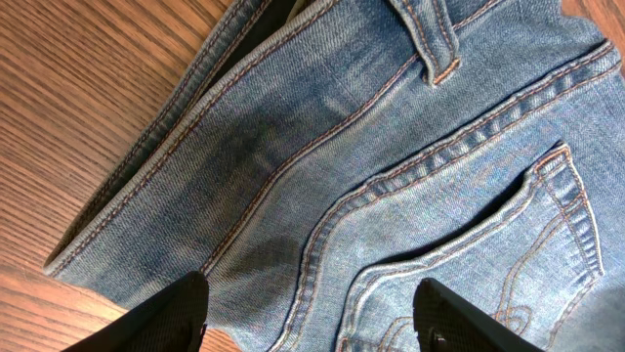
lateral delta fingertips to the back pocket at (520, 264)
[inches] Roughly is fine. -> right: 4
How far is the back pocket at (520, 264) beyond where the jaws currently end, along the gripper axis? [inches] Roughly is fine. Digits only. -> 2
